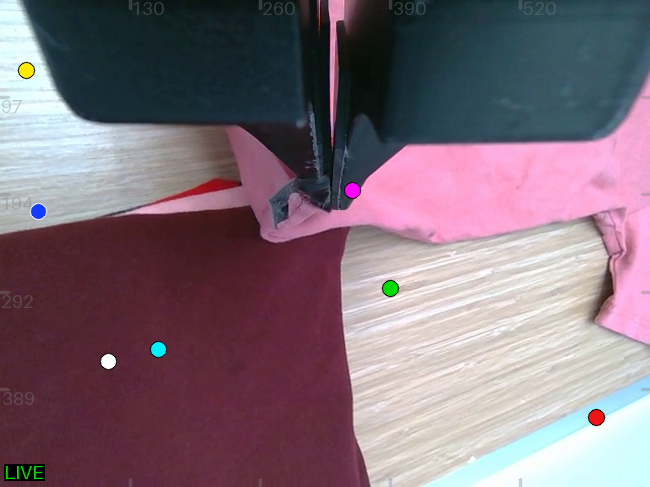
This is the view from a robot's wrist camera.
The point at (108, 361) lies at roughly 13.3 cm from the camera.
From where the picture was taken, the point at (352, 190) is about 12.4 cm away.
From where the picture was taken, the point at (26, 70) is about 18.5 cm away.
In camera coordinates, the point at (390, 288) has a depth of 27.3 cm.
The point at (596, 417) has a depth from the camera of 37.5 cm.
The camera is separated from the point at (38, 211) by 19.3 cm.
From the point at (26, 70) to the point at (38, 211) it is 6.6 cm.
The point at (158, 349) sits 14.0 cm from the camera.
